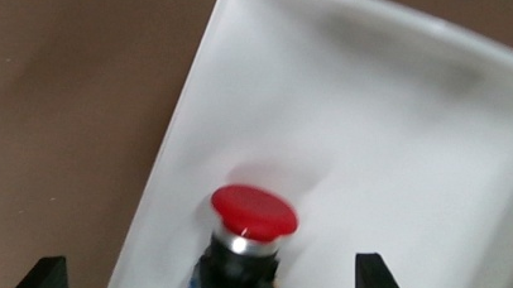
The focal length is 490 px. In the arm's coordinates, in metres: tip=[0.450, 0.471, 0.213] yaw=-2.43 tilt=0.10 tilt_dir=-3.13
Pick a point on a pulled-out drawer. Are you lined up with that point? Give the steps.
Pulled-out drawer: pixel (392, 161)
Spot straight below the gripper: (209, 207)
Error right in the picture ≈ 0.089 m
Error up in the picture ≈ 0.009 m
Picture right, in the arm's axes = (cos(yaw), sin(yaw)) = (cos(-2.43), sin(-2.43)) = (-0.757, -0.653)
Picture up, in the arm's axes = (-sin(yaw), cos(yaw)) = (0.653, -0.757)
Move = error right · picture right + error up · picture up = 0.089 · (-0.757, -0.653) + 0.009 · (0.653, -0.757) = (-0.061, -0.065) m
Goal = tip + move = (0.450, 0.471) + (-0.061, -0.065) = (0.389, 0.406) m
Distance to move = √((-0.061)² + (-0.065)²) = 0.089 m
Lined up (within 0.02 m)? 0.089 ≥ 0.02, so no
